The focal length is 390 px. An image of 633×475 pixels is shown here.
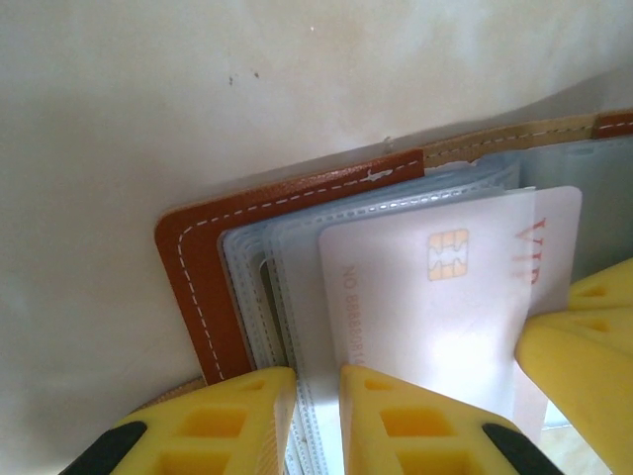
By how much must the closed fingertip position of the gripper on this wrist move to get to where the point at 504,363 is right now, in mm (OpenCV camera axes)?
(49, -3, 5)

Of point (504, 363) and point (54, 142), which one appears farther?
point (504, 363)

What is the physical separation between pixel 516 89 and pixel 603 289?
51 mm

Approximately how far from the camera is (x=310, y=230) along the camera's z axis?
75 millimetres

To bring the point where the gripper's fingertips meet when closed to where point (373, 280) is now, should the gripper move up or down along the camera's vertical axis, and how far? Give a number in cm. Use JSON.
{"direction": "up", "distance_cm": 2.6}

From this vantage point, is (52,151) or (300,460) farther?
(300,460)

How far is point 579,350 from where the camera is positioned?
79 millimetres

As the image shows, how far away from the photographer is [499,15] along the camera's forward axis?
8.1 cm

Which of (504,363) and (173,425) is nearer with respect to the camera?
(173,425)

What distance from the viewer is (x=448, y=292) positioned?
0.281 ft

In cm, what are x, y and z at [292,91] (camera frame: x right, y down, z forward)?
(-0.3, -2.8, 7.3)

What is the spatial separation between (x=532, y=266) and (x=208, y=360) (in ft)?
0.246

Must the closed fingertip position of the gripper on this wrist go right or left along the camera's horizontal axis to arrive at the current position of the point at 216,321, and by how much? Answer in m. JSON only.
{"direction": "left", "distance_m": 0.020}

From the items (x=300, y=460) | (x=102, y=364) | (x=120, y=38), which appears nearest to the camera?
(x=120, y=38)

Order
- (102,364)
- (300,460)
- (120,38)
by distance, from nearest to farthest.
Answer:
1. (120,38)
2. (102,364)
3. (300,460)

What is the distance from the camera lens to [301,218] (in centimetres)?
7.5

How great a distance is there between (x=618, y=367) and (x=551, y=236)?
0.028 metres

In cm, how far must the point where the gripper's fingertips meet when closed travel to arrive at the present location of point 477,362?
4.1

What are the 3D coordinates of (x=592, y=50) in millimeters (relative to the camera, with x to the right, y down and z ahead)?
(68, -46, 93)

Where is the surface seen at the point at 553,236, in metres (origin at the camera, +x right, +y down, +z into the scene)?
(0.053, -0.001, 0.084)

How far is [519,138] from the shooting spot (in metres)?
0.086

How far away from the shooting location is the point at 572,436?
172 millimetres

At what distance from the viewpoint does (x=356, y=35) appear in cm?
7.3

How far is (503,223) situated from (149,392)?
0.086 metres

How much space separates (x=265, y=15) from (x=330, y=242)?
4.2cm

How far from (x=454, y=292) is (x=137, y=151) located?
0.230 feet

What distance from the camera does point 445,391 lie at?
9.8 cm
